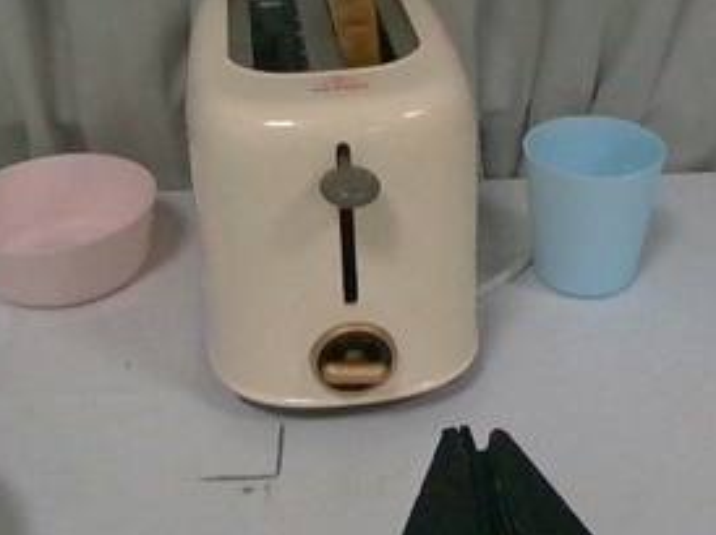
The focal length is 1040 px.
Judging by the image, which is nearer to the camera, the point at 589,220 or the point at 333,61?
the point at 333,61

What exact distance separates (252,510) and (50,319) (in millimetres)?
199

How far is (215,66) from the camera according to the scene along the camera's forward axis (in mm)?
470

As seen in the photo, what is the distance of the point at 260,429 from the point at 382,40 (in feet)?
0.66

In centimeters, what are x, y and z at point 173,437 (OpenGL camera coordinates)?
(-8.9, -8.1, -50.4)

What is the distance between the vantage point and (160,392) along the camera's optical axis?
534 millimetres

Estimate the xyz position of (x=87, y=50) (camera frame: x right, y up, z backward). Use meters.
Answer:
(-0.166, 0.134, -0.632)

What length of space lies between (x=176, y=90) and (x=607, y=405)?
1.083 feet

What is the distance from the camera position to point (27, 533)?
1.491ft

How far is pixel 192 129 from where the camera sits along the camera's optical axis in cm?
46.2

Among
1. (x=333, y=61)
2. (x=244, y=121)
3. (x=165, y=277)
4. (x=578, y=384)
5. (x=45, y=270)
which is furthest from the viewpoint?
(x=165, y=277)

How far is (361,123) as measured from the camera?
0.43 metres

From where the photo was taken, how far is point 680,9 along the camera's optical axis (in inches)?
24.83

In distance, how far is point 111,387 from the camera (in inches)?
21.26

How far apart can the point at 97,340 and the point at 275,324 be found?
0.14 meters

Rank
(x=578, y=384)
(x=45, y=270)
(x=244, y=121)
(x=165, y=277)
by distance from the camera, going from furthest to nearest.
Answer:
(x=165, y=277) → (x=45, y=270) → (x=578, y=384) → (x=244, y=121)

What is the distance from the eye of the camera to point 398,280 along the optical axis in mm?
467

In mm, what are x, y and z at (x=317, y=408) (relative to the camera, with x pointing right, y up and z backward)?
(-20, -69, -520)

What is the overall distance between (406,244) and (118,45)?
271 mm

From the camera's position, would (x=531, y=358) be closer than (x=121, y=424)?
No

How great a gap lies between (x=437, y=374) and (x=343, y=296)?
7.0 centimetres

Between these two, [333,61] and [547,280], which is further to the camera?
[547,280]

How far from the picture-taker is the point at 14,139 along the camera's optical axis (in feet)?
2.24
